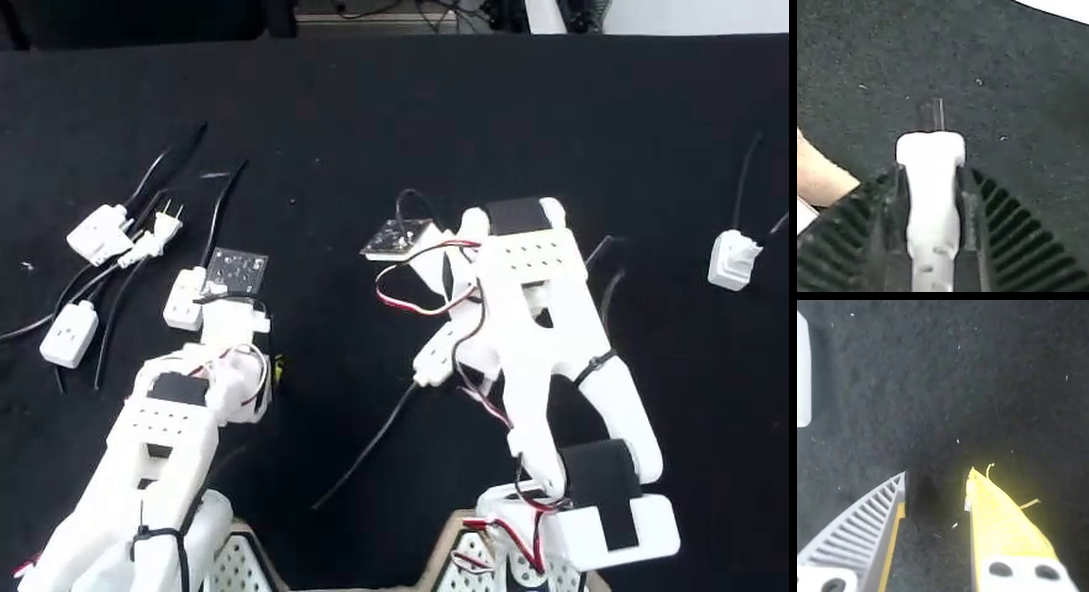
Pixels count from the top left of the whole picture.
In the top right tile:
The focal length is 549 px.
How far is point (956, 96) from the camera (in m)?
0.188
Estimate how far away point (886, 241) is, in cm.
11.7
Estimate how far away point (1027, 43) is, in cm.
17.0
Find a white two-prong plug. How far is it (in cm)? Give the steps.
Pixel: (930, 219)
Endpoints: (906, 236), (959, 236)
Size in the image = 959 - 906 = 53 px
Real size ≈ 1.3 cm
Depth = focal length × real size / size in the image = 549 × 1.3 / 53 = 13.5 cm
